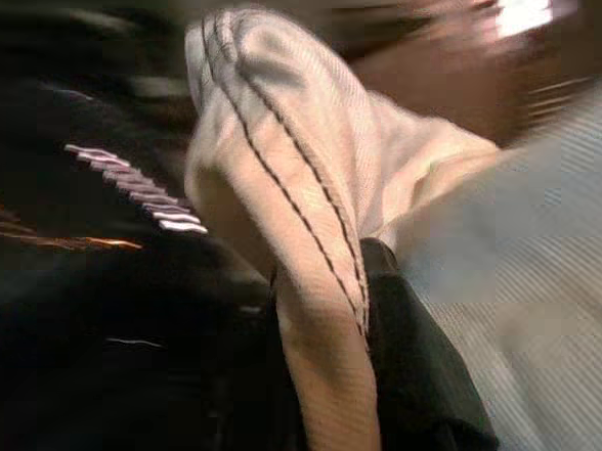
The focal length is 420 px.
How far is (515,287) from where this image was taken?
0.077 metres

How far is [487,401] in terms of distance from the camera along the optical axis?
67 mm

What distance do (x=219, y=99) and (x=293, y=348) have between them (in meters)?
0.050

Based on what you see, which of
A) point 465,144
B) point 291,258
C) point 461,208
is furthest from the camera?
point 465,144

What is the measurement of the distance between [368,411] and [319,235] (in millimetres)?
25

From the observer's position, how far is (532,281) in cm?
7.5

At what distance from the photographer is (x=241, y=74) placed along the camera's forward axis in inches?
3.30

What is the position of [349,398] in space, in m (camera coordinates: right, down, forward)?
(0.007, 0.024, 0.057)

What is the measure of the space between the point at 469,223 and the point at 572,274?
2.1 cm

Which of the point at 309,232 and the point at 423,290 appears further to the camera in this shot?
the point at 423,290

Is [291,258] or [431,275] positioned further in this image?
[431,275]

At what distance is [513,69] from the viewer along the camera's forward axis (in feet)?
2.804

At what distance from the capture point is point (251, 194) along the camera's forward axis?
6.5 cm

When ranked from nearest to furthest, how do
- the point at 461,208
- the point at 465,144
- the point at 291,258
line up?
the point at 291,258
the point at 461,208
the point at 465,144

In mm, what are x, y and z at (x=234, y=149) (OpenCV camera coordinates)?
(-11, -13, 71)

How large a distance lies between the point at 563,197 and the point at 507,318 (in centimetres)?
2.4

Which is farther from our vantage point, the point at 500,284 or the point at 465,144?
the point at 465,144

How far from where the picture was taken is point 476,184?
87 mm

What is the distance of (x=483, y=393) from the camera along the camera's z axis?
0.222 ft

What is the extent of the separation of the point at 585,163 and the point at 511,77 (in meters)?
0.916

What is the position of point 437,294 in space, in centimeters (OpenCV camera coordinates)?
(2.8, 1.4, 8.5)

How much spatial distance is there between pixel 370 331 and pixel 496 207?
0.039 meters

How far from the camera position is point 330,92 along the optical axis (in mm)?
86
